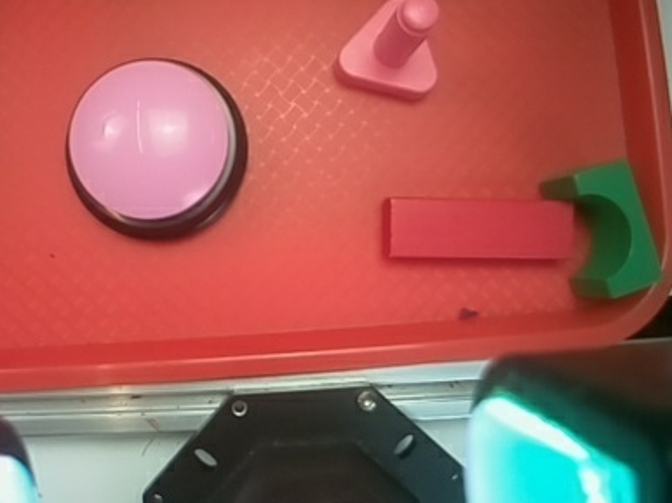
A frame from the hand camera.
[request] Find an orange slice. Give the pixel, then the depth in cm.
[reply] I can't see the orange slice here.
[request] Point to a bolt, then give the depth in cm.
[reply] (396, 49), 27.1 cm
